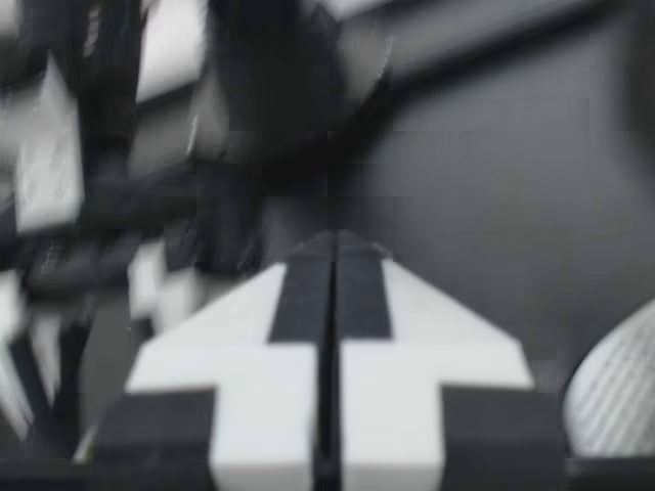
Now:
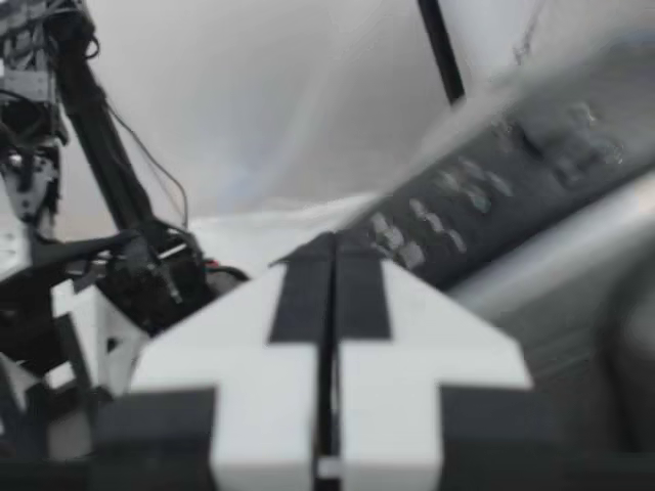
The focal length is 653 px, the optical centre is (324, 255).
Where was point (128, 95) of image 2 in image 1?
out of view
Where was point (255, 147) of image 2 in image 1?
out of view
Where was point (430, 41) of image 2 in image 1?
out of view
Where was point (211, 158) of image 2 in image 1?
out of view
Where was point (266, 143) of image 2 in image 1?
out of view
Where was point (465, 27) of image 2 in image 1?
out of view
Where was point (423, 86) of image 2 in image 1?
out of view
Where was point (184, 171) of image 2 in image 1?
out of view
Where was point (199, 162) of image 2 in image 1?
out of view
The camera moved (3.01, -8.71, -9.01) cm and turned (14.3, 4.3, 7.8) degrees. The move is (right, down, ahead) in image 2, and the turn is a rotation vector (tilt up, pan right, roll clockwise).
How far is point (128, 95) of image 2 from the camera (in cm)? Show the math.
Same point in image 1: out of view, so can't triangulate
Depth by eye ≈ 85.7 cm
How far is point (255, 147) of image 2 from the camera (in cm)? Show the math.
Same point in image 1: out of view, so can't triangulate
Depth by eye ≈ 89.0 cm
